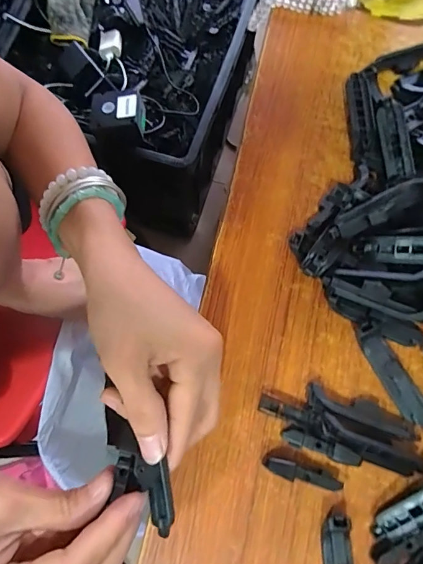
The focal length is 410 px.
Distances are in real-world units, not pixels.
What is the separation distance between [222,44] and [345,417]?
760 mm

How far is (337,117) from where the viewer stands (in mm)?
359

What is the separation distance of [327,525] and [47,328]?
1.253 ft

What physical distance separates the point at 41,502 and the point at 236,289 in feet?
0.62

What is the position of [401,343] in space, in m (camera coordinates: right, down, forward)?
(0.137, 0.044, 0.305)

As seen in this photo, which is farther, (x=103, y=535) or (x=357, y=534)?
(x=357, y=534)

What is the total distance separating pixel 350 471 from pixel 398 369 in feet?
0.25

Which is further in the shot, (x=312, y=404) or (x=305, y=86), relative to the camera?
(x=305, y=86)

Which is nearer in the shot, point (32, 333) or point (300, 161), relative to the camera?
point (300, 161)

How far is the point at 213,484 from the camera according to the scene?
0.27 metres

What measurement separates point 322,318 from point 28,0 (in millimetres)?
829

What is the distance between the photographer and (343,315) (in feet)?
1.02

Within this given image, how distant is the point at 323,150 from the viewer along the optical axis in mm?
349

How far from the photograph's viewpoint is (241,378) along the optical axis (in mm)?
297

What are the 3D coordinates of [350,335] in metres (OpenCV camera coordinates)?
(0.101, 0.039, 0.306)

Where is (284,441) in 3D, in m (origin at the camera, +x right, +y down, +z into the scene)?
(0.049, 0.109, 0.282)

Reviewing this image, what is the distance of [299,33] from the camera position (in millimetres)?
388

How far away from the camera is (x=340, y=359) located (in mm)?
302

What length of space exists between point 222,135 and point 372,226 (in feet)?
2.41

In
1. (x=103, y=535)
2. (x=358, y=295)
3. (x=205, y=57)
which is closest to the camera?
(x=103, y=535)

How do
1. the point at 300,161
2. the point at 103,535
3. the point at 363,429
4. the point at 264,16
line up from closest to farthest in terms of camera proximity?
1. the point at 103,535
2. the point at 363,429
3. the point at 300,161
4. the point at 264,16

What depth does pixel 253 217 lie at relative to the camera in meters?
0.33

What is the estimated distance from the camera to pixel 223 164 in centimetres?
100.6
